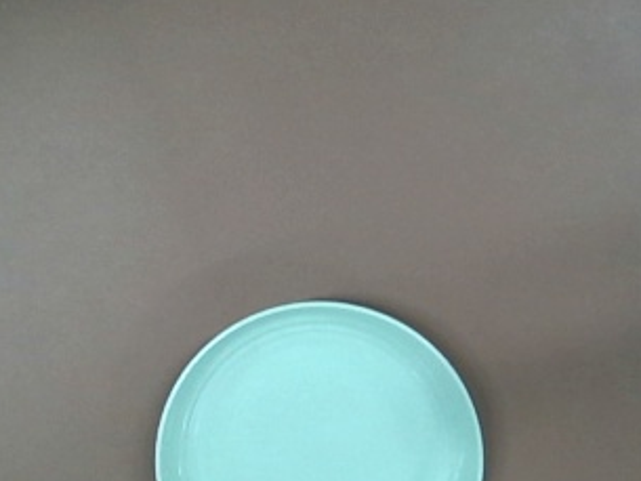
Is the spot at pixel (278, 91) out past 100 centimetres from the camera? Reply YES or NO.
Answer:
NO
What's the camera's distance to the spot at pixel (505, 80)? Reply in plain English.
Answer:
Its depth is about 49.8 centimetres.
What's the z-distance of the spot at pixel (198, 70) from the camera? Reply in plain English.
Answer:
Depth: 50.1 centimetres.
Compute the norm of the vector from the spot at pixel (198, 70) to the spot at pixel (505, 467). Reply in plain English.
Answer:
Around 31.2 centimetres, point to point.
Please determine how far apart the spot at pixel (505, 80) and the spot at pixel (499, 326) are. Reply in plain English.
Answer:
Estimated: 15.0 centimetres.
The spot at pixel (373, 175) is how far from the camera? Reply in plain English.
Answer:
50.1 centimetres, roughly.
